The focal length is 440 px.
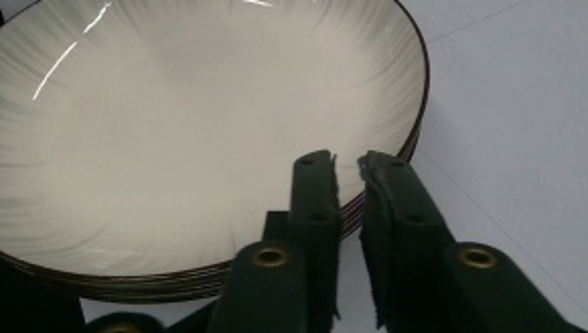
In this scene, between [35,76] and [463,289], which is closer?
[463,289]

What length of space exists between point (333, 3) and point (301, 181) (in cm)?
14.3

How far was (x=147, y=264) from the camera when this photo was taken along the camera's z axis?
6.38 inches

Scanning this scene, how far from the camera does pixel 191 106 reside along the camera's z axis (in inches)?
8.49

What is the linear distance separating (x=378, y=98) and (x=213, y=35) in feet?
0.34

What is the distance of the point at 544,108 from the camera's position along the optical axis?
0.684 feet

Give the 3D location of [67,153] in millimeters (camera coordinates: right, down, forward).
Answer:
(-100, -6, 200)

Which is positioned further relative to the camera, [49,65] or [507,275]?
[49,65]

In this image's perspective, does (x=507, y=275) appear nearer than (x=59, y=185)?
Yes

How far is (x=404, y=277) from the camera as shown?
7.5cm

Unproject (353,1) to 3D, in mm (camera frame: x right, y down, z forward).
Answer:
(28, -75, 202)

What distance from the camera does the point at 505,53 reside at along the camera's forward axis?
236 millimetres

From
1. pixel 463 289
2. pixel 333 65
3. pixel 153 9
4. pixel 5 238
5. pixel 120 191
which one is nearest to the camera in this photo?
pixel 463 289

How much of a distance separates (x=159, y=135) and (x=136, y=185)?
0.03 metres

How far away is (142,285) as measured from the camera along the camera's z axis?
111 millimetres

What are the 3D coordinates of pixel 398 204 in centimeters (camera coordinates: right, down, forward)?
(2.0, 0.7, 8.2)

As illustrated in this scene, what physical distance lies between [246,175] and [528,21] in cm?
19.3

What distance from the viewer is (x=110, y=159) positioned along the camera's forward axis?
0.20m

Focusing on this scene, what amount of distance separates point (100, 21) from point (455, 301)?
0.23m

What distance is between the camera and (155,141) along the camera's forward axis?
0.668ft

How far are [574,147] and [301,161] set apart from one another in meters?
0.15

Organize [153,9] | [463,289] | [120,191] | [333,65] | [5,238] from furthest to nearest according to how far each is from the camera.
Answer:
[153,9] → [333,65] → [120,191] → [5,238] → [463,289]

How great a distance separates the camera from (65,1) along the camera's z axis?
22.0 centimetres
